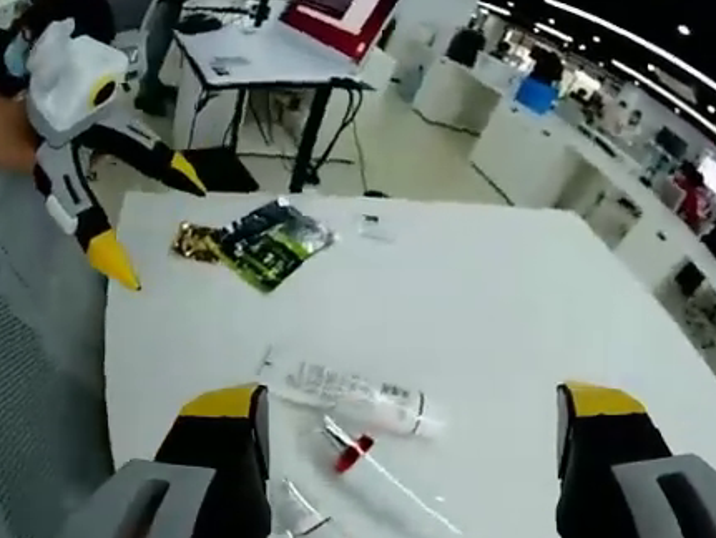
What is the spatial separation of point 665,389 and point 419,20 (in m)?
4.480

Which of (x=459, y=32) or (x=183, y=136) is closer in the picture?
(x=183, y=136)

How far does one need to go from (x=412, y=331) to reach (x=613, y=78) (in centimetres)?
592.9

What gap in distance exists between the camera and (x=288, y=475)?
257 mm

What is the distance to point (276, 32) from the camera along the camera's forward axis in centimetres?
59.3

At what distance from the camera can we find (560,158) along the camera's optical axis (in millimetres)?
2204

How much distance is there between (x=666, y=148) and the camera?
3423 mm

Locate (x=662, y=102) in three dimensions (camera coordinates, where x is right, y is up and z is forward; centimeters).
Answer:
(478.2, 260.8, 354.0)

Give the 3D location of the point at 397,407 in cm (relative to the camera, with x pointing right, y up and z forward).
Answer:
(3.3, -12.9, 30.7)

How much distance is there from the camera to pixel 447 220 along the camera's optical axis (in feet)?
2.090

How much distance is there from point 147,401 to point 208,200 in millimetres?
297

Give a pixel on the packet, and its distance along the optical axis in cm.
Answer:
[264,243], 44.0 cm

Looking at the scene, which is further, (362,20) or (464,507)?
(362,20)

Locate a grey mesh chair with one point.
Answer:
(2, 359)

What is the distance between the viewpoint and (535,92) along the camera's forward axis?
7.814ft

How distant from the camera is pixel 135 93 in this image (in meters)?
1.914

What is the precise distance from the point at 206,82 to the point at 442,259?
1.411 feet

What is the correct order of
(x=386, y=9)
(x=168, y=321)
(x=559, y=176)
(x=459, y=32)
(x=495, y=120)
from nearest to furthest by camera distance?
(x=168, y=321) < (x=386, y=9) < (x=559, y=176) < (x=495, y=120) < (x=459, y=32)

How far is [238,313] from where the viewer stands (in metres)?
0.359

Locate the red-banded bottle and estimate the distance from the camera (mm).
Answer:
[379,479], 277 mm

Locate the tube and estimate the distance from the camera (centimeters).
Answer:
(349, 394), 31.1 centimeters
